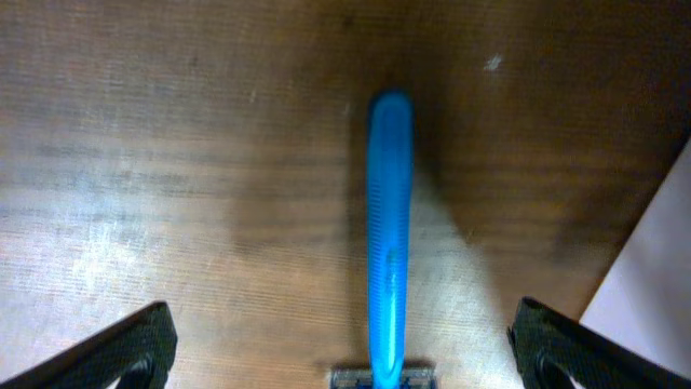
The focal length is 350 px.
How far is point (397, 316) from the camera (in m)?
0.099
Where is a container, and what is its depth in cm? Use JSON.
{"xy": [659, 271], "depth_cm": 9.4}
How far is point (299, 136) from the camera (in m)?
0.093
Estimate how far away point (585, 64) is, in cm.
8.4
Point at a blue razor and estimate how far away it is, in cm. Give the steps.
Pixel: (389, 249)
Endpoints: (367, 239), (408, 240)
Apparent span = √((408 − 367)² + (240 − 239)²) = 41 px
Actual span ≈ 1.1 cm
Distance from the camera = focal length × actual span / apparent span = 350 × 1.1 / 41 = 9.4 cm
